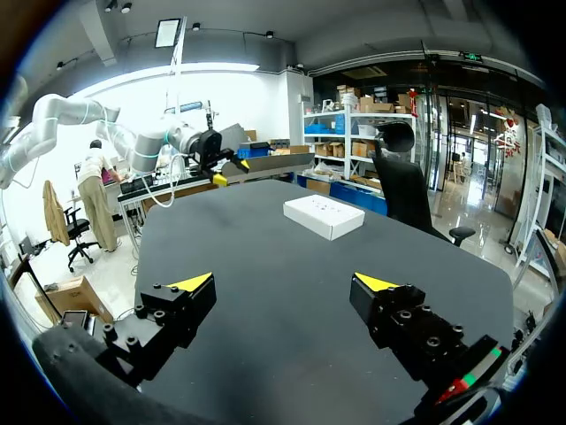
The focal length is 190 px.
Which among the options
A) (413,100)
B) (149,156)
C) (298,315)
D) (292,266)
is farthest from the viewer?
(413,100)

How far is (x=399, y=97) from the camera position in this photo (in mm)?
1856

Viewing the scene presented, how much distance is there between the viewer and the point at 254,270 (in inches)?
13.25

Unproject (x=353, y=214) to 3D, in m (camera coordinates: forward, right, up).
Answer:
(0.472, 0.181, -0.005)

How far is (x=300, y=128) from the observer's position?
12.186 ft

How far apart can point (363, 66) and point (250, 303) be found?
4216mm

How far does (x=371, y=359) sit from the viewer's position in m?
0.156

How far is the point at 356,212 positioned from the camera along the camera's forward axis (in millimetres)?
489

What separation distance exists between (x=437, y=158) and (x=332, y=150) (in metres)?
2.162

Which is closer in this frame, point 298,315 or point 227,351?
point 227,351

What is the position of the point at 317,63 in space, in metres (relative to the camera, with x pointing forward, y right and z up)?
(2.911, 0.665, 3.106)

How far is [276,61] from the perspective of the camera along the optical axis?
3045 mm

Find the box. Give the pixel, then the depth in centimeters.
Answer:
[324, 217], 46.5 centimeters

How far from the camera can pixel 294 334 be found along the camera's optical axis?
0.681 feet

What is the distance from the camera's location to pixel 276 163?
7.561 ft

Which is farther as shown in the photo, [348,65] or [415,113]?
[348,65]

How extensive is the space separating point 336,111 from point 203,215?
3.184m

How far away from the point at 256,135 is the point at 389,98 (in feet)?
8.502
